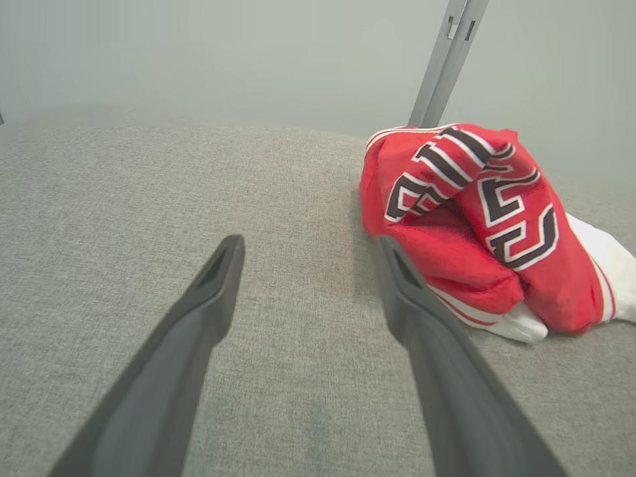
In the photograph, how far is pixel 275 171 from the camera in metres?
0.301

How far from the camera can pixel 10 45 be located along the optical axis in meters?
0.599

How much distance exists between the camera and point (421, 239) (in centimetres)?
17.2

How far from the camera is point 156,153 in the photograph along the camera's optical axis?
0.295 m

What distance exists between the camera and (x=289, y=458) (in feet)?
0.465

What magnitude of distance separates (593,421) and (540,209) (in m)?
0.118

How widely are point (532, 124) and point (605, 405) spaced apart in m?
0.737

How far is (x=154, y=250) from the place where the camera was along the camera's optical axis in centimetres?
20.5

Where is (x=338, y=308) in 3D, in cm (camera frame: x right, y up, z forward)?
(1.2, -4.2, 19.8)

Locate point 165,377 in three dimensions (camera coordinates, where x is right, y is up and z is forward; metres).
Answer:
(-0.029, -0.027, 0.061)

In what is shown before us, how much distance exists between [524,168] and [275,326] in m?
0.151

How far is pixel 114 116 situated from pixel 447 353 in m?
0.427

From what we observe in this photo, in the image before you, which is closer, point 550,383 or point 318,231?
point 550,383

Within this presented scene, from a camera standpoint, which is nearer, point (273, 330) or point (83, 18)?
point (273, 330)

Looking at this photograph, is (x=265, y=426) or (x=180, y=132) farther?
(x=180, y=132)

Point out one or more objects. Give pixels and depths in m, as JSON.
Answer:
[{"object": "garment", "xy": [491, 224], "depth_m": 0.176}]

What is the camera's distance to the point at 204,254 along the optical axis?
8.25 inches

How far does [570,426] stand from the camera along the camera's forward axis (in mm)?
173
